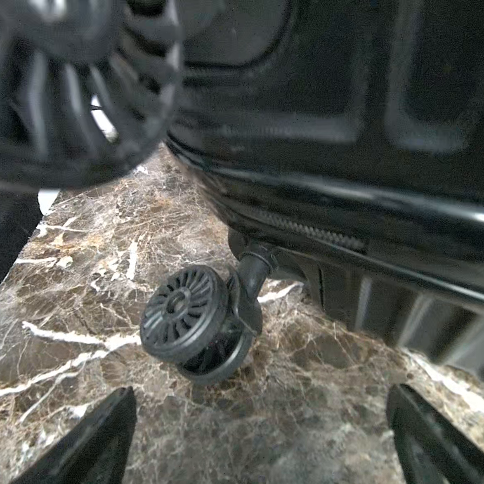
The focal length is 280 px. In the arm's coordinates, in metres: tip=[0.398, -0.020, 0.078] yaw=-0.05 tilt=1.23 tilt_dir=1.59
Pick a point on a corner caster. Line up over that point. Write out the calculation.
Corner caster: pixel (203, 315)
Where the gripper would land: (284, 436)
Offset right in the picture ≈ -0.031 m
Offset up in the picture ≈ 0.039 m
Picture right, in the arm's axes = (cos(yaw), sin(yaw)) = (cos(-0.05), sin(-0.05)) = (0.999, -0.050)
Picture up, in the arm's axes = (-sin(yaw), cos(yaw)) = (0.050, 0.999)
Move = offset right × picture right + offset up × picture up = -0.031 × (0.999, -0.050) + 0.039 × (0.050, 0.999) = (-0.029, 0.041) m
Goal = tip + move = (0.398, -0.020) + (-0.029, 0.041) = (0.369, 0.021) m
Length of the move = √((-0.029)² + 0.041²) = 0.050 m
Lined up already (within 0.02 m)? 0.050 ≥ 0.02, so no
